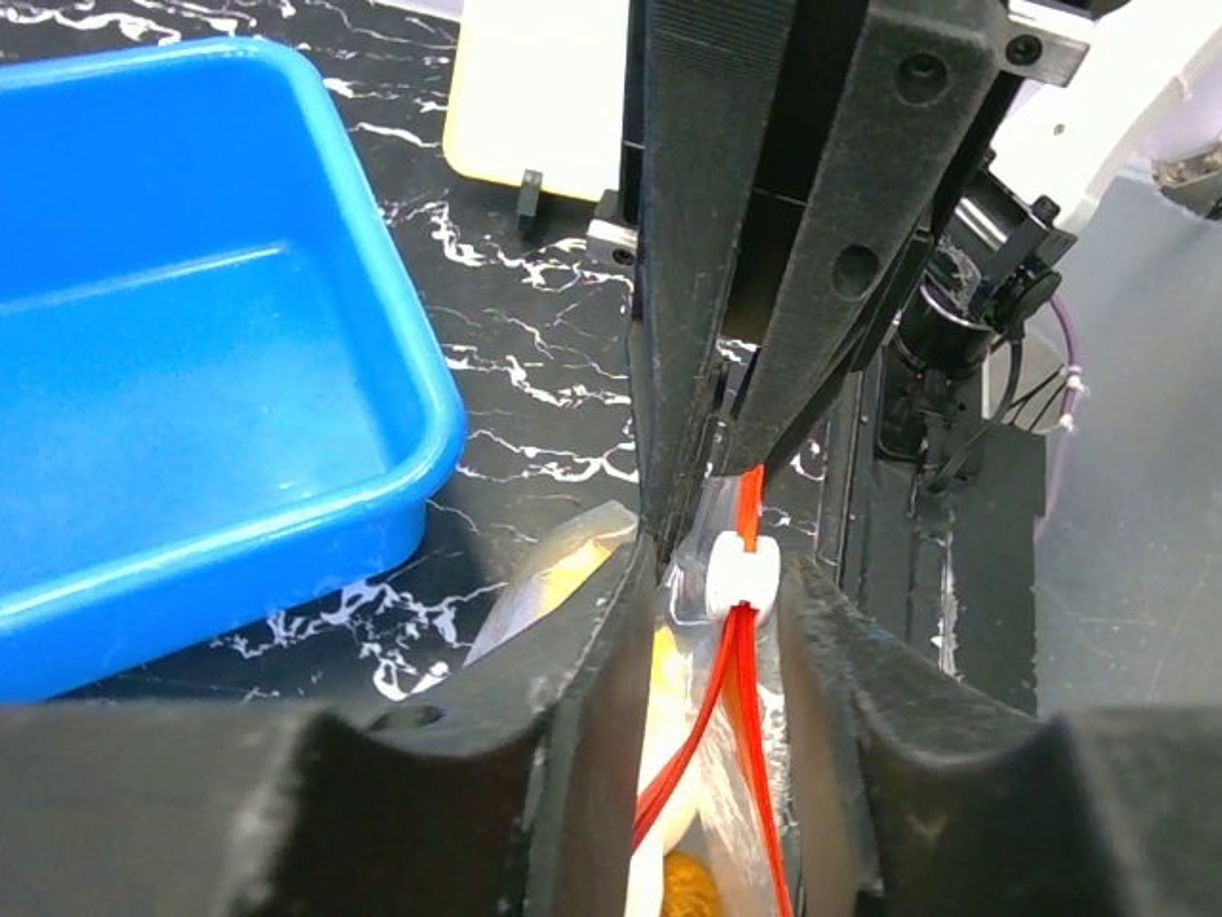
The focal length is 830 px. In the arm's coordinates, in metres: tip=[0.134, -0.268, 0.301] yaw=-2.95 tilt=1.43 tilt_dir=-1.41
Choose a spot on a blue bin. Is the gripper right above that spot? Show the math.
Blue bin: pixel (195, 409)
Spot straight below the gripper: (605, 821)
Error right in the image ≈ -0.247 m
Error up in the image ≈ 0.206 m
Image right, in the arm's axes = (cos(yaw), sin(yaw)) = (cos(-2.95), sin(-2.95)) = (-0.982, -0.190)
Image up, in the arm's axes = (-sin(yaw), cos(yaw)) = (0.190, -0.982)
Move = error right × image right + error up × image up = -0.247 × (-0.982, -0.190) + 0.206 × (0.190, -0.982) = (0.282, -0.155) m
Goal = tip + move = (0.134, -0.268) + (0.282, -0.155) = (0.416, -0.423) m
Distance to move = √(0.282² + (-0.155)²) = 0.322 m
Lined up (within 0.02 m)? 0.322 ≥ 0.02, so no
